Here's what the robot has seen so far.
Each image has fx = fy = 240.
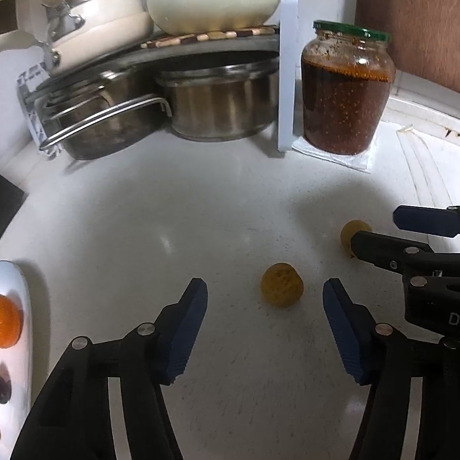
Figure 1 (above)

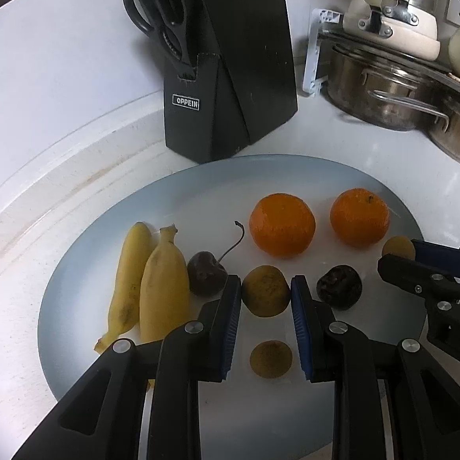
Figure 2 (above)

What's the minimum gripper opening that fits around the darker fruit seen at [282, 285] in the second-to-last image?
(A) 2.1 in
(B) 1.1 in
B
